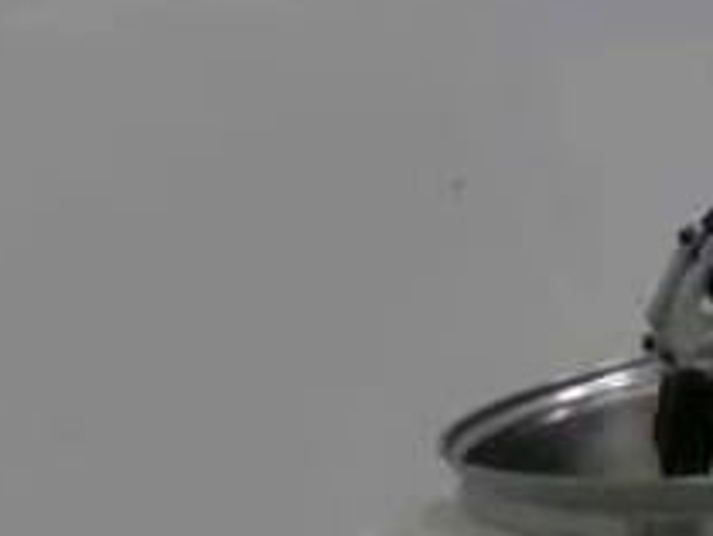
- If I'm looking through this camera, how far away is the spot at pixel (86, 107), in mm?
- around 678 mm
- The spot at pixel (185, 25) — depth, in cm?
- around 68.8 cm
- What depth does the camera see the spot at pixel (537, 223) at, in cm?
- around 71.9 cm
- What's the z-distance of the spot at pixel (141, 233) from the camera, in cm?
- around 68.2 cm
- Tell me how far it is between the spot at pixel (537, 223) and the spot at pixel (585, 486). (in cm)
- around 40.1 cm
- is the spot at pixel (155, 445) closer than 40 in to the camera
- yes
